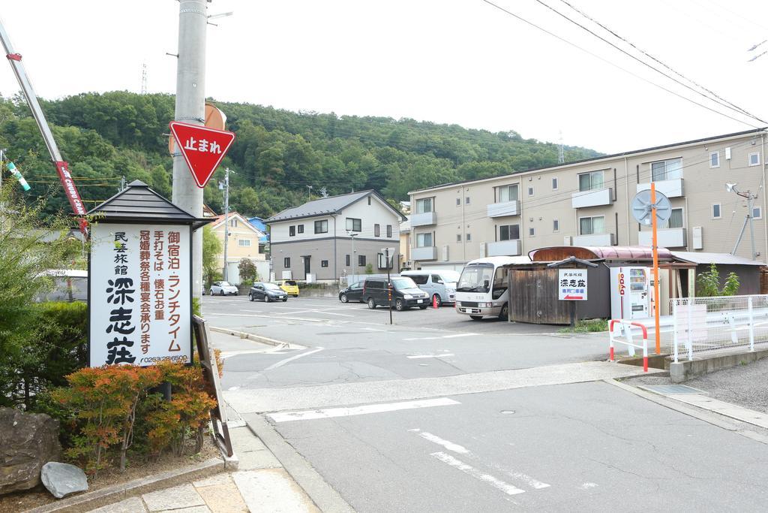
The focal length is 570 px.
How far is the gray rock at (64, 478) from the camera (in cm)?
441.0
